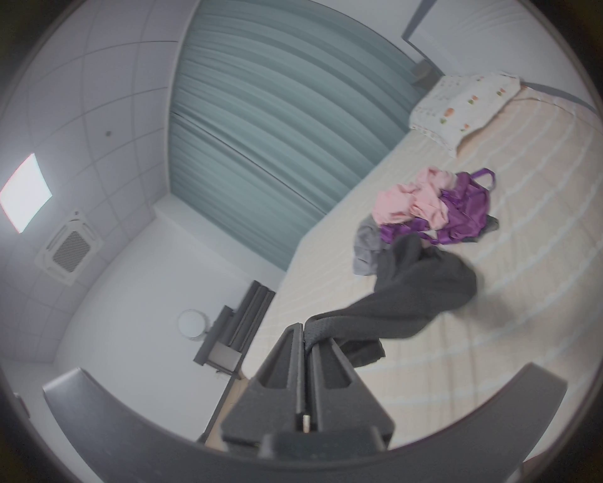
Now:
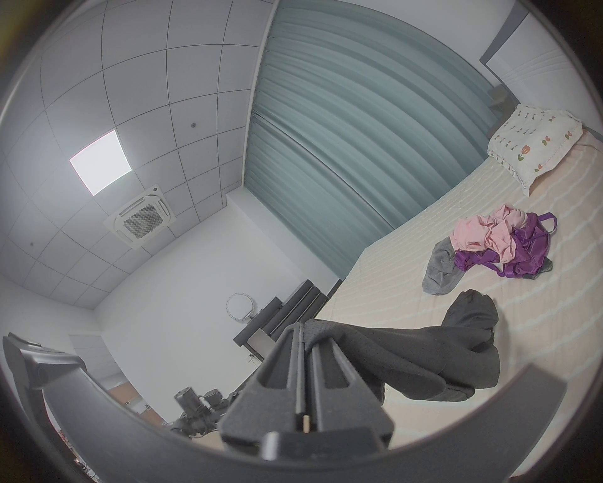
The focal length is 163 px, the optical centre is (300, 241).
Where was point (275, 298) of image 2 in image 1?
[225, 307]
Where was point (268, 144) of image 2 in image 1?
[190, 144]
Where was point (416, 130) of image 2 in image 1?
[337, 113]
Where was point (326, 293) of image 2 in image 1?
[275, 290]
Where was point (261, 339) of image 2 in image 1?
[222, 352]
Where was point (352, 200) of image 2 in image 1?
[282, 192]
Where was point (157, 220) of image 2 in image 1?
[85, 247]
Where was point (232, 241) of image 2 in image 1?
[167, 255]
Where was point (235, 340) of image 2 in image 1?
[195, 360]
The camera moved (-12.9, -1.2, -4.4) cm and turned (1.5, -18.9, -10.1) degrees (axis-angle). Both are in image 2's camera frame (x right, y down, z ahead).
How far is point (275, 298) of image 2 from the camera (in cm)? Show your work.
Match in image 1: (225, 307)
Lens distortion: too large to triangulate
Depth ≈ 264.2 cm
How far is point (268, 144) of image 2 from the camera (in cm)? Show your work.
Match in image 1: (190, 144)
Lens distortion: too large to triangulate
Depth ≈ 221.8 cm
